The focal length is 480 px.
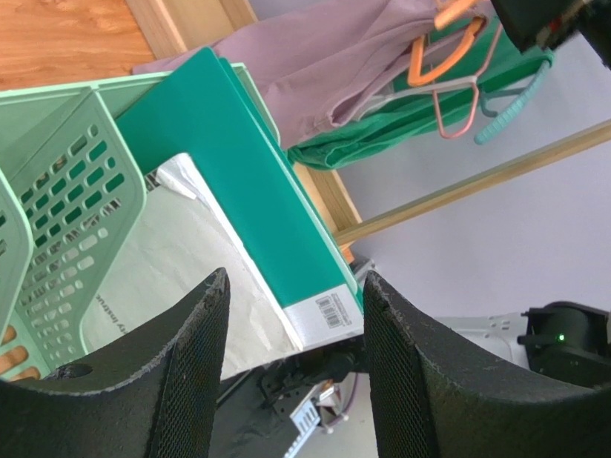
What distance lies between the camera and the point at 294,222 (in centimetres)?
36.2

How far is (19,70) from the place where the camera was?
0.560 meters

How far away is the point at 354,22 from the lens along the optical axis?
607mm

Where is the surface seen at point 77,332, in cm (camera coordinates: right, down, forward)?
(-20.1, 9.1, 42.1)

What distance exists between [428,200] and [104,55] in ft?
1.658

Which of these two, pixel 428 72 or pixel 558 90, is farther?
pixel 558 90

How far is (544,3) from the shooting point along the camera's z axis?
0.416 m

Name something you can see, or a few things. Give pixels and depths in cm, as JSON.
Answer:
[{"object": "green binder", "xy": [251, 170], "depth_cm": 35.9}]

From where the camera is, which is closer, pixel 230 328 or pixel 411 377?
pixel 411 377

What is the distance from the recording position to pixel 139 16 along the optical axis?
721mm

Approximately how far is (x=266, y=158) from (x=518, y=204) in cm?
60.0

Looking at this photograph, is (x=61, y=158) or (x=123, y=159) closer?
(x=123, y=159)

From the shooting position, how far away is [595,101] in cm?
70.2

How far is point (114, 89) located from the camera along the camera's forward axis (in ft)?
1.082

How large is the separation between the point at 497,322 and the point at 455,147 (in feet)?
1.184

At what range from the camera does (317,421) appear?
0.735 m

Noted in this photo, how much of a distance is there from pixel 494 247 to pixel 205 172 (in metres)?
0.642

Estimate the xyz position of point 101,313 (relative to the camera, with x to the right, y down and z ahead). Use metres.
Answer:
(-0.190, 0.079, 0.447)
